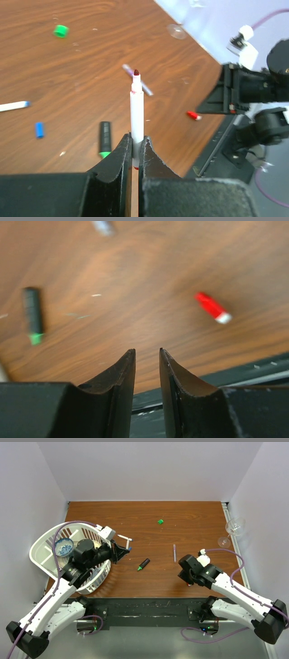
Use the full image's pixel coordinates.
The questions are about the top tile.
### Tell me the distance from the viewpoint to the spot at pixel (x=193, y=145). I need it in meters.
0.483

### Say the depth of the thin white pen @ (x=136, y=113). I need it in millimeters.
118

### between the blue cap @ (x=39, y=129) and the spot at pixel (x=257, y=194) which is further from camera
spot at pixel (x=257, y=194)

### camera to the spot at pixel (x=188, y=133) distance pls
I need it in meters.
0.496

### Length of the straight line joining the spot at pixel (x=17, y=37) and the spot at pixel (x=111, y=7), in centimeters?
32.8

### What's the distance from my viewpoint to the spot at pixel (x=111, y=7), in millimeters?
617

